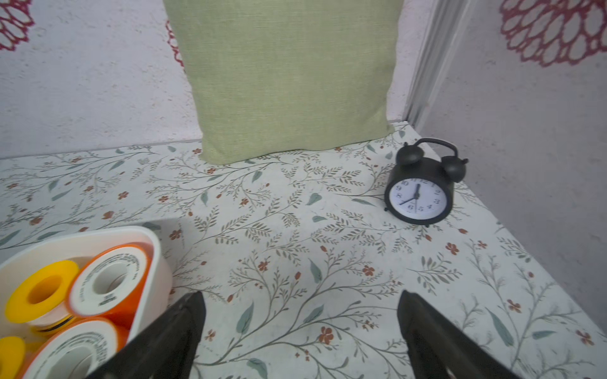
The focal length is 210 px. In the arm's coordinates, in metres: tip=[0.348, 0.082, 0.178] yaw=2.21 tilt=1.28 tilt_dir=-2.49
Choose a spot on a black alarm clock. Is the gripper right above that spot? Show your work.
Black alarm clock: pixel (418, 195)
Spot straight below the gripper: (307, 373)
Offset right in the picture ≈ 0.158 m
Offset up in the picture ≈ 0.175 m
Picture right, in the arm's axes = (cos(yaw), sin(yaw)) = (cos(2.21), sin(2.21)) = (-0.597, 0.803)
Picture up, in the arm's axes = (-sin(yaw), cos(yaw)) = (-0.803, -0.597)
Move = offset right × picture right + offset up × picture up = 0.158 × (-0.597, 0.803) + 0.175 × (-0.803, -0.597) = (-0.235, 0.022) m
Target = tip + move = (0.348, 0.082) + (-0.235, 0.022) = (0.113, 0.104) m
Length of the move = √((-0.235)² + 0.022²) = 0.236 m
Lined up (within 0.02 m)? 0.236 ≥ 0.02, so no
